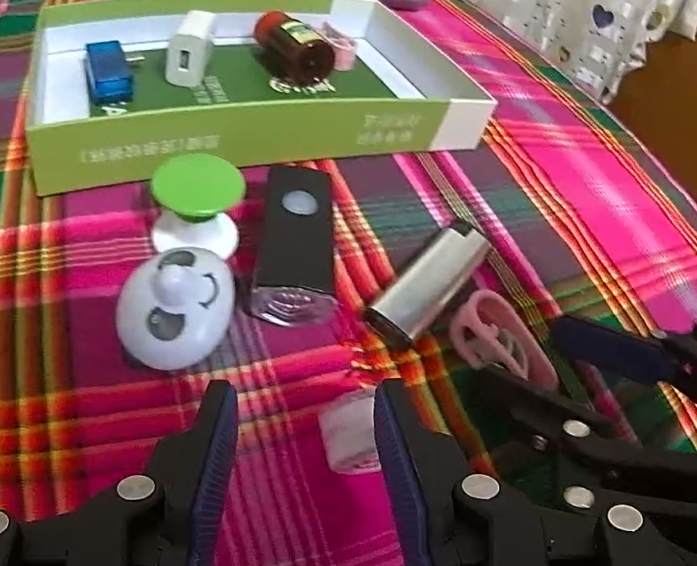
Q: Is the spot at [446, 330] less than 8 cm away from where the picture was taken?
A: No.
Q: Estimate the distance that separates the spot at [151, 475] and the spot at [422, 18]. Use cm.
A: 47.3 cm.
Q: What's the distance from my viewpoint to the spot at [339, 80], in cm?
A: 29.2 cm.
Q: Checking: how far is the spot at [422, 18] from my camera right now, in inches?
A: 17.0 in.
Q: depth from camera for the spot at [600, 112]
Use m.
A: 0.404 m.
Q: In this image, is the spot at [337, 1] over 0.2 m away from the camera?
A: Yes.
